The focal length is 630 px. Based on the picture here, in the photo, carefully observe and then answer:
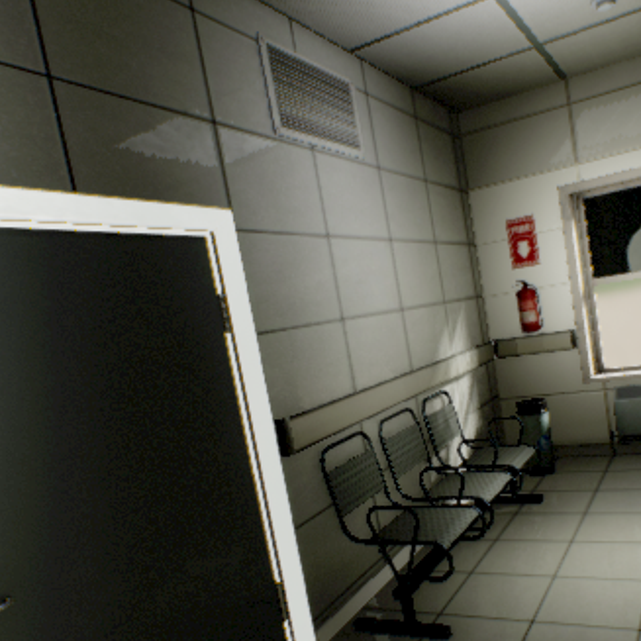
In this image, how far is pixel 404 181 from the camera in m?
4.76

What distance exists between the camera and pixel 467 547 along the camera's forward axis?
393 cm

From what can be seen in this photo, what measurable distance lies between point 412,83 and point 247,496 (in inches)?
139

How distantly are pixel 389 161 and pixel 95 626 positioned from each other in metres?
3.51

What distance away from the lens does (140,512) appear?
7.62 ft

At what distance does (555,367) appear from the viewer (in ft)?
18.3

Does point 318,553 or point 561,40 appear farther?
point 561,40

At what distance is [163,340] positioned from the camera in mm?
2564

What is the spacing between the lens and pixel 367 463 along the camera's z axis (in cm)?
359

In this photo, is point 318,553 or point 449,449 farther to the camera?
point 449,449

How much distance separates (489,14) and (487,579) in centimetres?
340

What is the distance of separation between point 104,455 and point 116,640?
64 cm

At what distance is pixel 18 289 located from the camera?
6.95 ft

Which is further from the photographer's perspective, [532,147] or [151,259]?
[532,147]

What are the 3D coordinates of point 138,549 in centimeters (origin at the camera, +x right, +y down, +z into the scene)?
(-65, 84, 228)

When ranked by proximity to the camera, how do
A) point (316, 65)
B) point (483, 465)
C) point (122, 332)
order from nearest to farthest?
1. point (122, 332)
2. point (316, 65)
3. point (483, 465)

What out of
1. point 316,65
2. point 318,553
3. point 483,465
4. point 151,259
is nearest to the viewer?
point 151,259

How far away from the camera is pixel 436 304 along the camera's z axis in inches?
194

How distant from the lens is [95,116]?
2514 mm

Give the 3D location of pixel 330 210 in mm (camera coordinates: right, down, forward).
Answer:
(81, -622, 3804)

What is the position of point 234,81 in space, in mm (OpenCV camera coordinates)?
(-388, -1124, 3241)

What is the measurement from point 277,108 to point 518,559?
2915 mm

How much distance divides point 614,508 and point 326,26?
3609 millimetres
